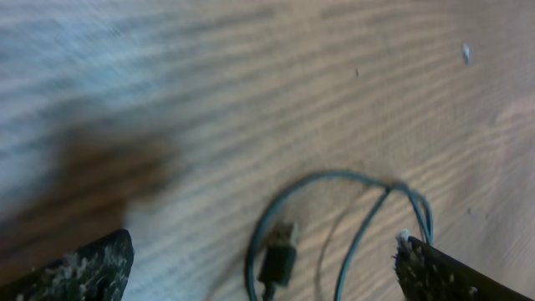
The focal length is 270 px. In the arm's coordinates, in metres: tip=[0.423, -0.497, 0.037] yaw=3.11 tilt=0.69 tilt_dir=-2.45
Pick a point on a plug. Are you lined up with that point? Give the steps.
Plug: at (280, 252)
Spot straight below the gripper: (223, 220)
Error right in the image ≈ 0.023 m
Error up in the image ≈ -0.014 m
Image right, in the arm's axes = (cos(yaw), sin(yaw)) = (cos(3.11), sin(3.11)) = (-1.000, 0.032)
Image up, in the arm's axes = (-sin(yaw), cos(yaw)) = (-0.032, -1.000)
Move = error right × image right + error up × image up = 0.023 × (-1.000, 0.032) + (-0.014) × (-0.032, -1.000) = (-0.023, 0.015) m
Target = tip + move = (0.423, -0.497) + (-0.023, 0.015) = (0.400, -0.482) m
Distance to move = √((-0.023)² + 0.015²) = 0.027 m
Lined up (within 0.02 m)? 0.027 ≥ 0.02, so no
